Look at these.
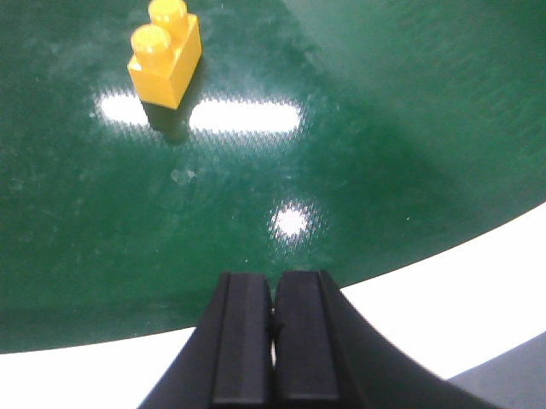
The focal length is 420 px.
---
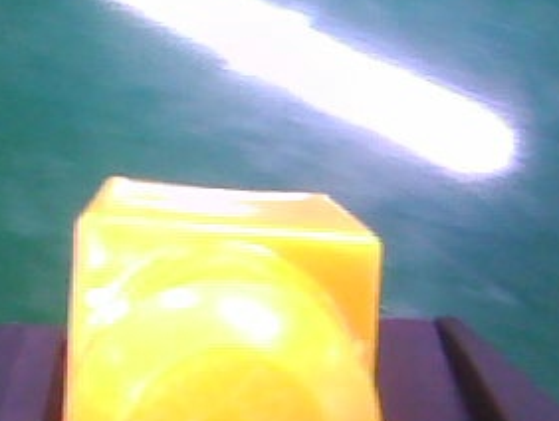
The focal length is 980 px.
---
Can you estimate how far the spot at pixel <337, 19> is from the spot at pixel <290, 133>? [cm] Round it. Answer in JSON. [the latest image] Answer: {"result_cm": 6}
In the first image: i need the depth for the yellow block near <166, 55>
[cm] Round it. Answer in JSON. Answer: {"result_cm": 29}
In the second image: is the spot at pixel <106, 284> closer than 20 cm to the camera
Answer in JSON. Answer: {"result": true}
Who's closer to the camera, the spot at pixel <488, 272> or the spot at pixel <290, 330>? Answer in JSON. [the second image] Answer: {"result": "spot at pixel <290, 330>"}
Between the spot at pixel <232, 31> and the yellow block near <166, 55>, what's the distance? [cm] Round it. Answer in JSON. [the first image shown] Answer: {"result_cm": 9}
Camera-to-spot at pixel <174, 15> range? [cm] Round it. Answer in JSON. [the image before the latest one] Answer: {"result_cm": 30}
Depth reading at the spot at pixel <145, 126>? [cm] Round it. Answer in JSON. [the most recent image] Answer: {"result_cm": 37}
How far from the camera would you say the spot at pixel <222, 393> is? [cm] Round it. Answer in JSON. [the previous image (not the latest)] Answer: {"result_cm": 7}
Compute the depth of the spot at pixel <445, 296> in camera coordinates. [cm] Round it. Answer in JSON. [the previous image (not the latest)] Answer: {"result_cm": 26}
